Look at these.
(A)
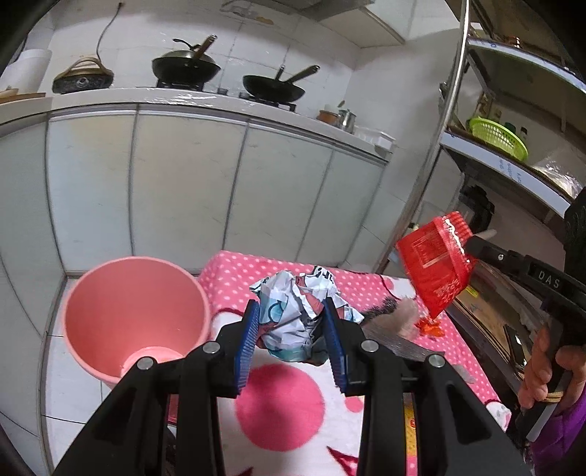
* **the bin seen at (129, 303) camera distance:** 12.4 inches
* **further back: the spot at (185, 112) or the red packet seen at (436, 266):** The spot at (185, 112)
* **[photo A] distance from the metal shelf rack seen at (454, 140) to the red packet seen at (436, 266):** 19.8 inches
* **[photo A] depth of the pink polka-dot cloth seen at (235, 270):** 14.4 inches
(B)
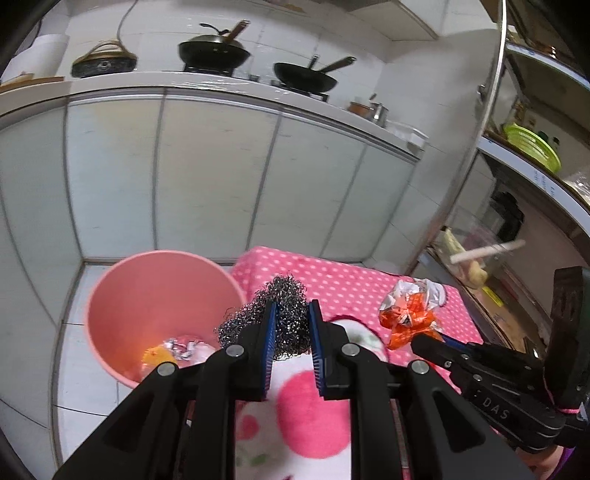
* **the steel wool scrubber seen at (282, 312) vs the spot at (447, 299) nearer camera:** The steel wool scrubber seen at (282, 312)
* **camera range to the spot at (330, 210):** 39.8 inches
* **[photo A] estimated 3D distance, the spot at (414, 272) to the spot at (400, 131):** 43.8 inches
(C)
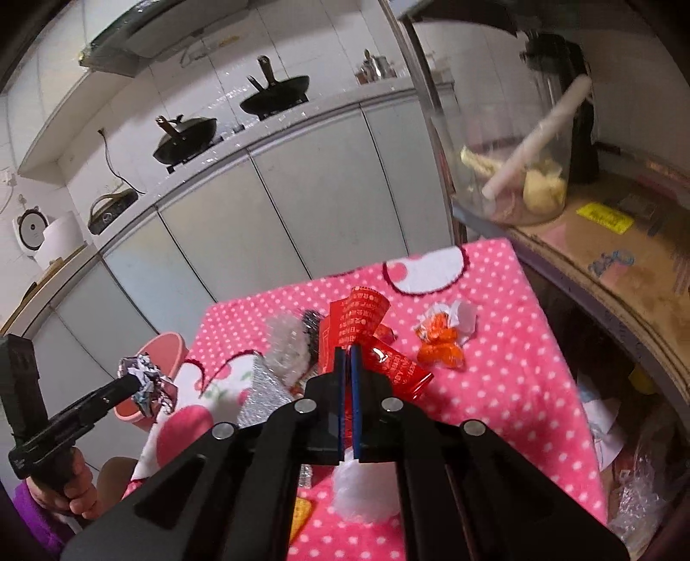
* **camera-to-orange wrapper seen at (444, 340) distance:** 8.7 inches
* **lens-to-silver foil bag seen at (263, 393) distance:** 8.1 inches
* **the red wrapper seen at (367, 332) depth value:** 5.2 inches
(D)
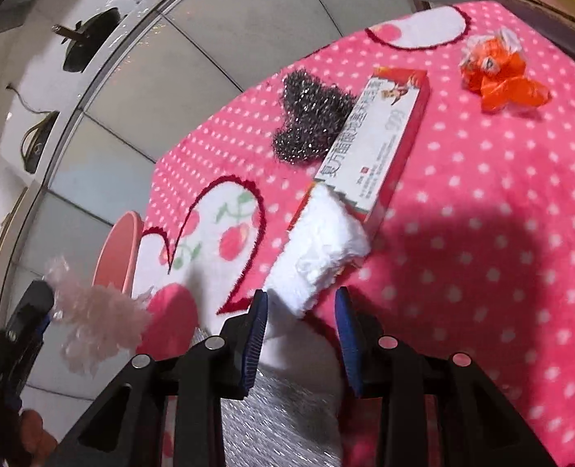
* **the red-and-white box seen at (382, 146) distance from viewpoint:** 4.7 inches
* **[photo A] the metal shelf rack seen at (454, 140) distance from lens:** 17.3 inches
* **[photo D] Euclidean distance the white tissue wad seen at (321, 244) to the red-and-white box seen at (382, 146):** 2.5 inches
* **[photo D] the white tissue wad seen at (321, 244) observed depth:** 4.0 inches
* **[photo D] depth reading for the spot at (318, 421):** 3.8 inches
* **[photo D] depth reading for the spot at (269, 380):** 4.9 inches
